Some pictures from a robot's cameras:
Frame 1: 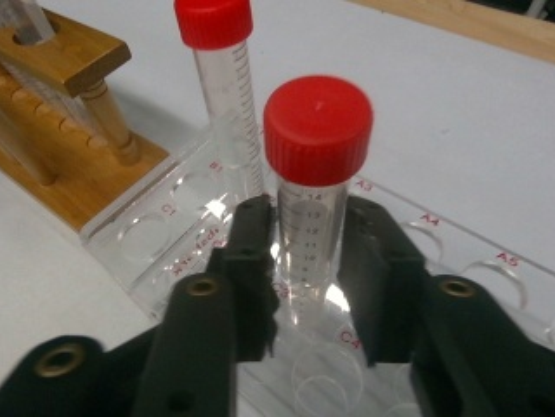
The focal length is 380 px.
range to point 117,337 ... 17.5 cm
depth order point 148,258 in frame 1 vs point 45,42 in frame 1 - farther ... point 45,42 in frame 1
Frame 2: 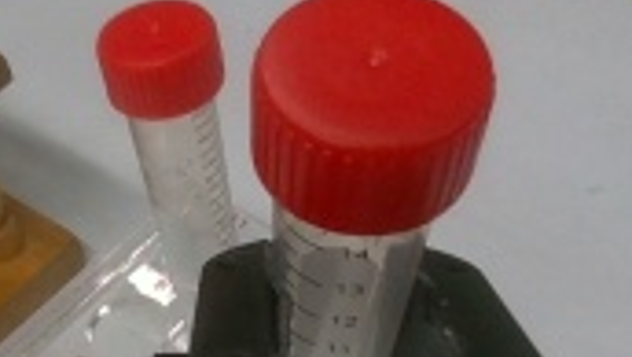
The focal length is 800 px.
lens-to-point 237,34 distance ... 34.9 cm
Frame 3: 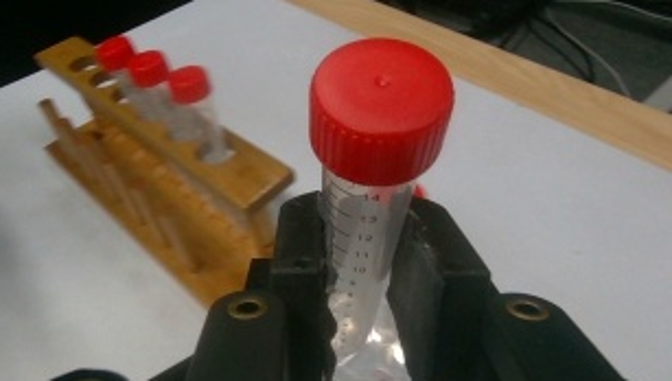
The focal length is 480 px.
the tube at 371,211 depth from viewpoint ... 7.1 cm
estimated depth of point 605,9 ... 177.7 cm
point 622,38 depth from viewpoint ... 164.0 cm
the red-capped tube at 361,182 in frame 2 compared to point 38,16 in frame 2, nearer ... the red-capped tube at 361,182 in frame 2
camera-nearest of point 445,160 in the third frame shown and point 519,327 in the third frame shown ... point 519,327 in the third frame shown
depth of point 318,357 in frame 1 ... 15.8 cm
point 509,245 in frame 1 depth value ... 19.3 cm
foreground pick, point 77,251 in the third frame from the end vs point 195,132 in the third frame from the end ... point 77,251 in the third frame from the end
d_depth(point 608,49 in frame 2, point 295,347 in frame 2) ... 24.6 cm
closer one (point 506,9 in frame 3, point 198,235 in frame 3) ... point 198,235 in frame 3
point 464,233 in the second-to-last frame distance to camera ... 26.8 cm
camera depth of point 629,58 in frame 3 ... 155.7 cm
